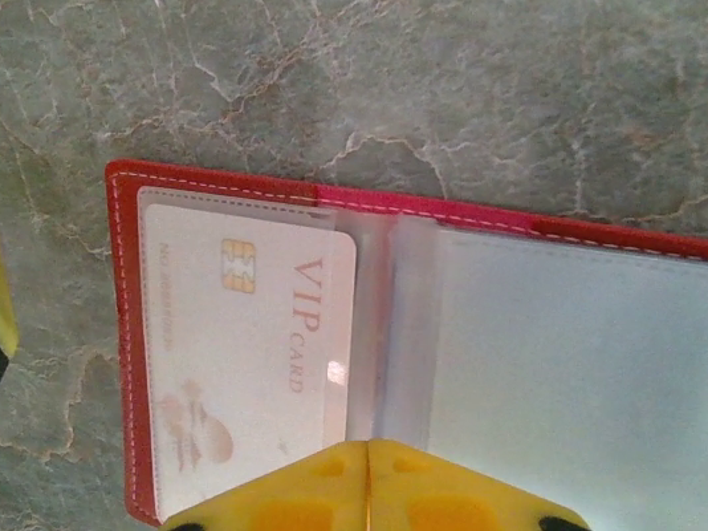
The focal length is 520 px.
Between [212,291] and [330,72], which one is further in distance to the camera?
[212,291]

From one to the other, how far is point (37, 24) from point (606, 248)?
145 mm

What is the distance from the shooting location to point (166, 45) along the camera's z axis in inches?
4.63

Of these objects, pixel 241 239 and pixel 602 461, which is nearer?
pixel 602 461

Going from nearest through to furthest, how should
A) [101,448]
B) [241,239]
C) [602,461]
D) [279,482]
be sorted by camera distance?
[279,482] < [602,461] < [241,239] < [101,448]

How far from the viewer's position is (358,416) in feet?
0.390

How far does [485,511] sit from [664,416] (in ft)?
0.147

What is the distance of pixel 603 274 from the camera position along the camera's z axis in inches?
3.52

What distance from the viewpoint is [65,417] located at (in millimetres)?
169

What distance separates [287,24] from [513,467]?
101 mm

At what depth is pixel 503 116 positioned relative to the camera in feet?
0.298

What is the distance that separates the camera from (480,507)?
2.71 inches

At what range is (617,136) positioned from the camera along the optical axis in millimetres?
84

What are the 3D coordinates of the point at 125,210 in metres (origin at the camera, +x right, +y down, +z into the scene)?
(-0.059, -0.014, 0.135)

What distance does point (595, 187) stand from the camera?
3.43 inches

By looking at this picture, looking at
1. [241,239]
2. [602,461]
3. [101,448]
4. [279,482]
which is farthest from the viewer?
[101,448]

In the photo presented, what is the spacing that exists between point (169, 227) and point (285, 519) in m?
0.081

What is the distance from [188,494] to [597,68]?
149 mm

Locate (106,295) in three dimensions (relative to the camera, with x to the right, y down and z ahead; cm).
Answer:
(-6.9, 0.8, 14.6)

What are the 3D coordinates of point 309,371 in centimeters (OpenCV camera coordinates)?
(-1.0, 2.5, 12.2)

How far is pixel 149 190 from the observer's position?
12.9 cm

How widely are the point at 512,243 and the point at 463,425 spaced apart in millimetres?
40

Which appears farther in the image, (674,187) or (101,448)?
(101,448)
